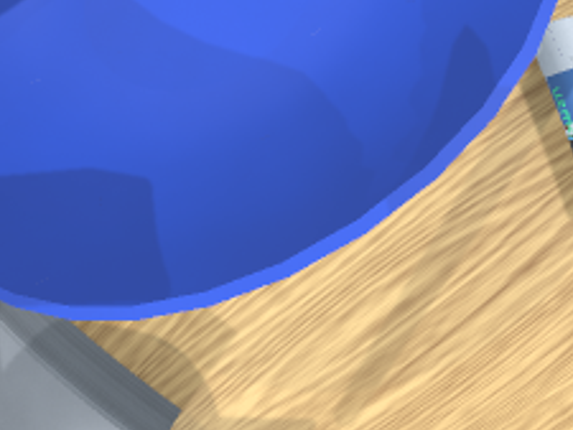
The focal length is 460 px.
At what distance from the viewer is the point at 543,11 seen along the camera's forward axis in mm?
77

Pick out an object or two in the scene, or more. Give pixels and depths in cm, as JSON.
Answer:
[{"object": "bowl", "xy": [197, 41], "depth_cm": 13.8}, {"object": "block", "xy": [47, 405], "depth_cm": 12.6}]

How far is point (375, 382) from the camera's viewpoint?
14.4 cm

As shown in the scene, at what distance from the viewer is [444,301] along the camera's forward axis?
14.0cm

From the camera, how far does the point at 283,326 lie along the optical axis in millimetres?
146

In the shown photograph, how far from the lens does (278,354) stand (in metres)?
0.147

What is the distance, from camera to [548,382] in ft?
0.452

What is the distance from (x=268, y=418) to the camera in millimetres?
149

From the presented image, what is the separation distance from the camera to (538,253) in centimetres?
13.5
